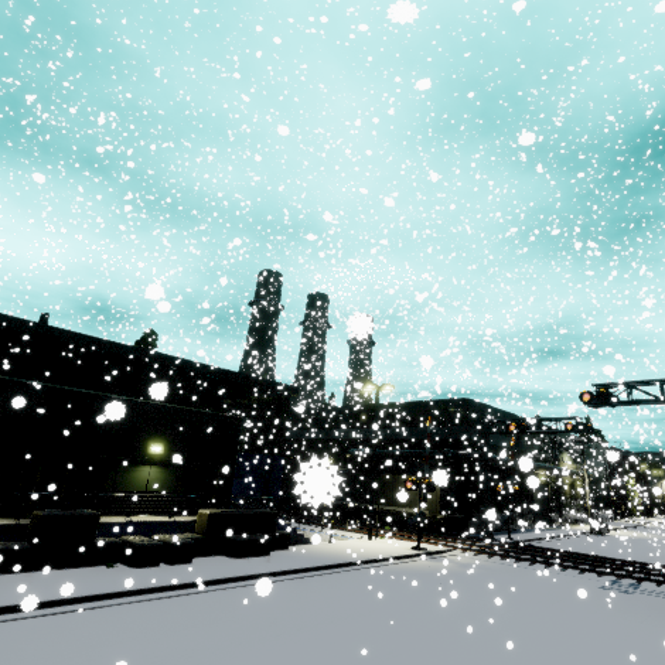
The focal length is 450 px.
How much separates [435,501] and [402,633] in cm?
2236

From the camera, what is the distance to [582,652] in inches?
455

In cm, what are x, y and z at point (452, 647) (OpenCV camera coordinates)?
(309, 806, 1154)

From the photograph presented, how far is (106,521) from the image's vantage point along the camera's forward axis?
18711 millimetres

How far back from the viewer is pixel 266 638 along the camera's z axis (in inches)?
454

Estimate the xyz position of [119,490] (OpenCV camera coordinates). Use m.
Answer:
(-9.35, 7.06, 20.83)

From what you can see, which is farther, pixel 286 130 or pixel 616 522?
pixel 616 522

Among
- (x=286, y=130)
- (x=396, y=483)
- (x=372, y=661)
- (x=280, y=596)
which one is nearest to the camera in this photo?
(x=286, y=130)

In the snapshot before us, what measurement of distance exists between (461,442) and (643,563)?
586 inches

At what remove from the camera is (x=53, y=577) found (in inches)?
600

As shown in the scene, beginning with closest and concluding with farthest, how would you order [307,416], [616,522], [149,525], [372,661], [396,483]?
[372,661], [149,525], [396,483], [307,416], [616,522]

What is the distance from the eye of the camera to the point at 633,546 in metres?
36.7

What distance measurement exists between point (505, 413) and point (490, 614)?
105 feet

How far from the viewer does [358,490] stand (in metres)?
38.8

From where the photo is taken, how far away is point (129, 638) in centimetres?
1110

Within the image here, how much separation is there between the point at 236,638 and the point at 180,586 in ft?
15.8

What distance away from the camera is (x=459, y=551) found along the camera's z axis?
2689cm

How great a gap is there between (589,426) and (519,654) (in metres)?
24.4

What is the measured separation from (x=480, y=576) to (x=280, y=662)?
1395cm

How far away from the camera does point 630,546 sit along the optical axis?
36604 mm

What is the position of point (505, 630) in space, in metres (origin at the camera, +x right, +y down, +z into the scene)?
(5.11, 8.75, 13.12)

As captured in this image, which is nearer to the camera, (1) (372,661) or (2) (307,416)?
(1) (372,661)

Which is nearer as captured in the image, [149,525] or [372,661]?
[372,661]
